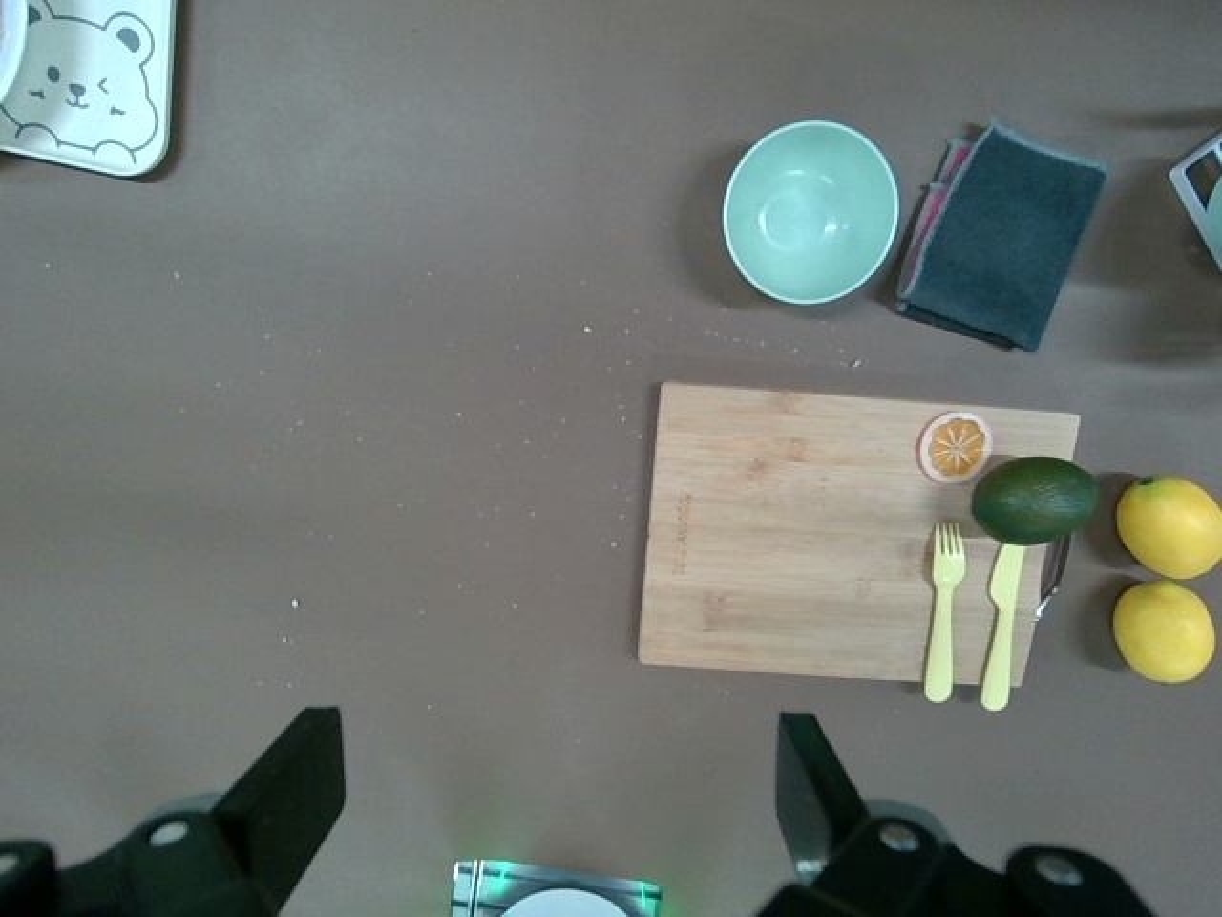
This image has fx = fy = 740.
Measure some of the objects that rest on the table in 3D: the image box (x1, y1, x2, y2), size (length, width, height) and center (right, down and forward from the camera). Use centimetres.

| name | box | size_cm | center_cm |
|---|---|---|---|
| mint green bowl | [724, 120, 899, 306] | [11.9, 11.2, 4.9] | [13.9, -17.3, 52.9] |
| dark green towel | [899, 124, 1106, 352] | [14.2, 11.3, 2.3] | [28.4, -16.2, 54.1] |

